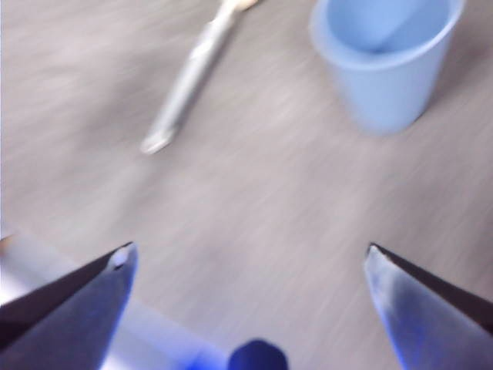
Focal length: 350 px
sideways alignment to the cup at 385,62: 7.5 cm to the right
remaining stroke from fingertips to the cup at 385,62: 9.2 cm
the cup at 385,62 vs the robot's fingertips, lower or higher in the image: higher
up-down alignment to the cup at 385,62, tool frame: 6.5 cm up
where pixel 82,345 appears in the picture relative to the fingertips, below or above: below
